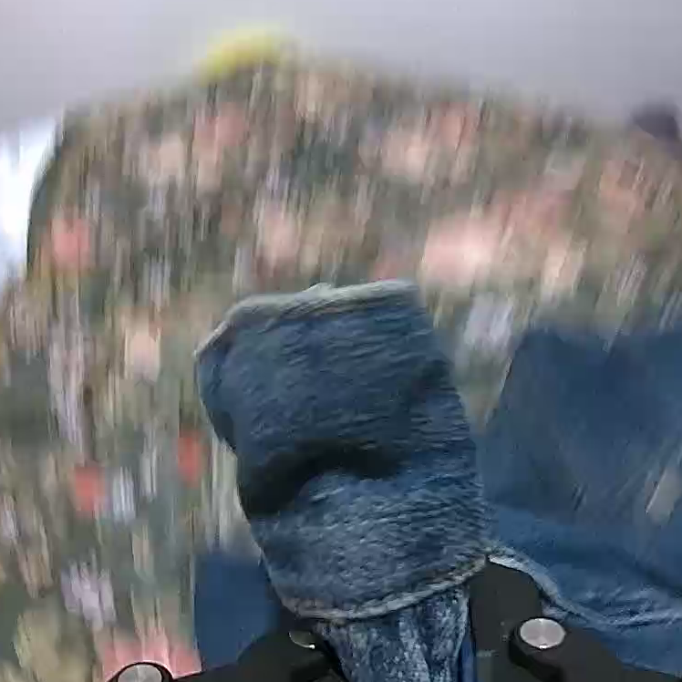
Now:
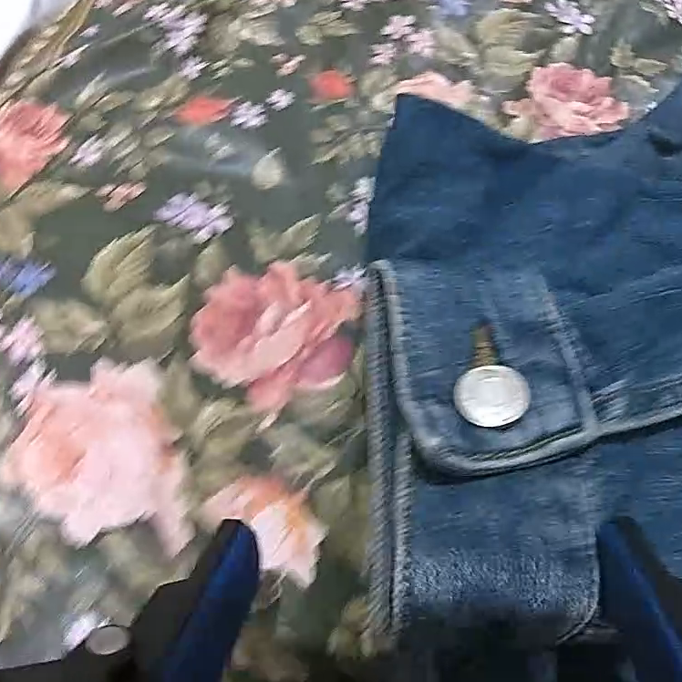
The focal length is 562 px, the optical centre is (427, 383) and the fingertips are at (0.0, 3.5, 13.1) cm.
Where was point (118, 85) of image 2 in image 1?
[23, 455]
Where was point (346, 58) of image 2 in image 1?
[199, 429]
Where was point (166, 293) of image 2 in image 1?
[71, 657]
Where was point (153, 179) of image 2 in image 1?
[55, 556]
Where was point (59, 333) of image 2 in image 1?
out of view
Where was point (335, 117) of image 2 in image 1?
[189, 501]
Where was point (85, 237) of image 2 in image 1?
[10, 610]
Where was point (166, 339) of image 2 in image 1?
out of view
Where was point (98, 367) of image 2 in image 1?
out of view
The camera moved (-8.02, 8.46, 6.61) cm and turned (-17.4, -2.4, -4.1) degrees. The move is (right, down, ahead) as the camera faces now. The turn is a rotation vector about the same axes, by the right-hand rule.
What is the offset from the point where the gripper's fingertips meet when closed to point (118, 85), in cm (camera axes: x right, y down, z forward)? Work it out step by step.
In image 1: (23, 455)
Lens distortion: too large to triangulate
Depth by eye ≈ 20.7 cm
Right of the camera ≈ -14.6 cm
Down from the camera ≈ -14.0 cm
From the fingertips = (right, down, depth) - fingertips = (-14.6, -14.0, 20.7) - (0.0, 3.5, 13.1) = (-14.6, -17.5, 7.6) cm
Would closing now pinch that exact spot? no
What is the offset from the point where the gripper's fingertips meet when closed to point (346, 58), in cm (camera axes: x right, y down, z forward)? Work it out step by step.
In image 1: (199, 429)
Lens distortion: too large to triangulate
Depth by eye ≈ 23.9 cm
Right of the camera ≈ -4.0 cm
Down from the camera ≈ -15.8 cm
From the fingertips = (right, down, depth) - fingertips = (-4.0, -15.8, 23.9) - (0.0, 3.5, 13.1) = (-4.0, -19.3, 10.8) cm
Would closing now pinch that exact spot? no
